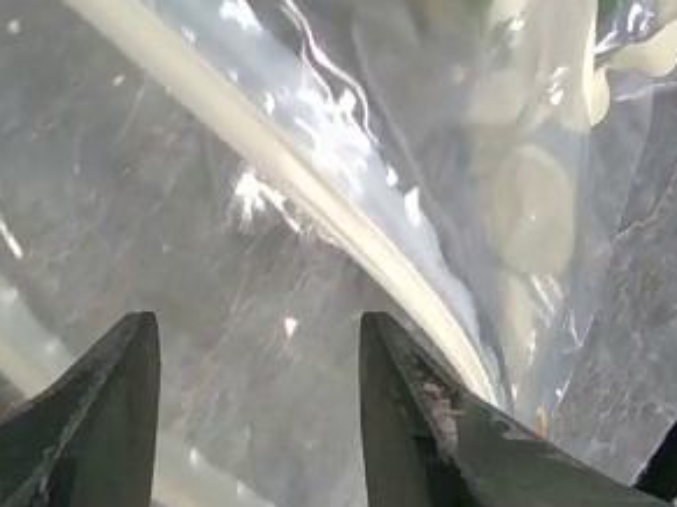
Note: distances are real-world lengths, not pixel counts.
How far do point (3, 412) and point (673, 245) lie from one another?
0.250 metres

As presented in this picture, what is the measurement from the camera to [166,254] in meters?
0.208

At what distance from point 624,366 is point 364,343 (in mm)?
203

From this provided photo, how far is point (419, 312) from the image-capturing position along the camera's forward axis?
0.811ft

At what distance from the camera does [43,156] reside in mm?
190

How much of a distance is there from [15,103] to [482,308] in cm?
14.7

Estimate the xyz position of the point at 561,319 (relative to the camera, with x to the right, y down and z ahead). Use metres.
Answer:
(0.071, 0.021, 0.296)

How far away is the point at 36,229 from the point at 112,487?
0.330ft

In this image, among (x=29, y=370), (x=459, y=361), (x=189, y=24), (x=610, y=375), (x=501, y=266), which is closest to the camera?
(x=29, y=370)

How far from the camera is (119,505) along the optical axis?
10.5 cm

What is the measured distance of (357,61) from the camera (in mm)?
245

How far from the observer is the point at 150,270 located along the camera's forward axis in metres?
0.205

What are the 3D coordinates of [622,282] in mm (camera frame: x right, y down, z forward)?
(96, 10, 318)

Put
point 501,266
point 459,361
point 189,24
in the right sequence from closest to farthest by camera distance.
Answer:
1. point 189,24
2. point 459,361
3. point 501,266

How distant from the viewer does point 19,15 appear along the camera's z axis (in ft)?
0.620

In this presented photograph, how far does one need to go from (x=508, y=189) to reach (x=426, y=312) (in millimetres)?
51

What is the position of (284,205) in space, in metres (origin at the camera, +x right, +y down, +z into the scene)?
(-0.014, -0.012, 0.231)

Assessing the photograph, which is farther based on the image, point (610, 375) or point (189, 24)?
point (610, 375)

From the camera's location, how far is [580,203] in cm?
30.5

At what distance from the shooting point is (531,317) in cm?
28.6

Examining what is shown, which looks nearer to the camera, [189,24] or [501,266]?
[189,24]

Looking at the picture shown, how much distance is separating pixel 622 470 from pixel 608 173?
0.327ft

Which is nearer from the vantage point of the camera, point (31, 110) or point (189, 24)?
point (31, 110)
